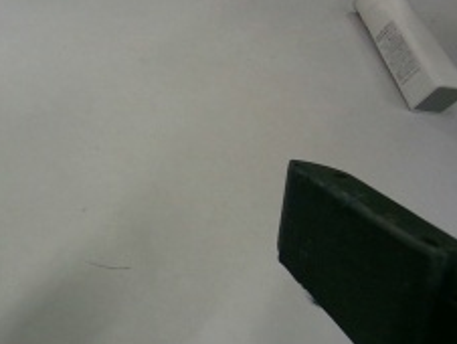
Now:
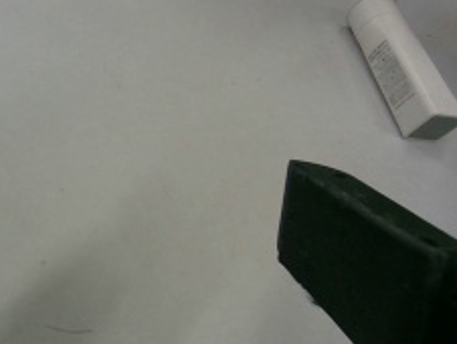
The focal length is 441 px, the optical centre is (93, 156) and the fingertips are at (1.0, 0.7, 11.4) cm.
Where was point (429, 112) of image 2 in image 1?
[434, 85]
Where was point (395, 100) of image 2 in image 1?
[401, 75]
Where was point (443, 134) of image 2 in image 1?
[448, 106]
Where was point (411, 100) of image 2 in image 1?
[417, 75]
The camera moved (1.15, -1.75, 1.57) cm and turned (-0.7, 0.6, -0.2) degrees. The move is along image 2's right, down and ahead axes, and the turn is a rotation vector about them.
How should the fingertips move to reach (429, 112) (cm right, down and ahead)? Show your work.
Match in image 1: (434, 85)
Lens distortion: small
With the camera's turn undone = (434, 85) rotated by (0.7, -0.6, 0.2) degrees = (428, 81)
Disparity in y = 81 − 112 = -31 px
Pixels from centre = 81 − 156 = -75 px
Depth = (focal length × move down − pixels from centre × move ahead) / disparity = (441 × (-1.75) − (-75) × 1.57) / (-31) = (-771.75 − (-117.75)) / (-31) = -654 / (-31) = 21.1 cm
Right of the camera ≈ 16.3 cm
Down from the camera ≈ -2.1 cm
Offset = (right, down, depth) − fingertips = (16.3, -2.1, 21.1) − (1.0, 0.7, 11.4) = (15.3, -2.8, 9.7) cm
Would the fingertips close on that exact spot? no
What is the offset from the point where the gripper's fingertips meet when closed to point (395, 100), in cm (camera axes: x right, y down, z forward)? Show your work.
Match in image 1: (401, 75)
Lens distortion: small
With the camera's turn undone = (401, 75) rotated by (0.7, -0.6, 0.2) degrees = (395, 71)
Disparity in y = 71 − 100 = -29 px
Pixels from centre = 71 − 156 = -85 px
Depth = (focal length × move down − pixels from centre × move ahead) / disparity = (441 × (-1.75) − (-85) × 1.57) / (-29) = (-771.75 − (-133.45)) / (-29) = -638.3 / (-29) = 22.0 cm
Right of the camera ≈ 15.3 cm
Down from the camera ≈ -2.8 cm
Offset = (right, down, depth) − fingertips = (15.3, -2.8, 22.0) − (1.0, 0.7, 11.4) = (14.3, -3.5, 10.6) cm
Would the fingertips close on that exact spot? no
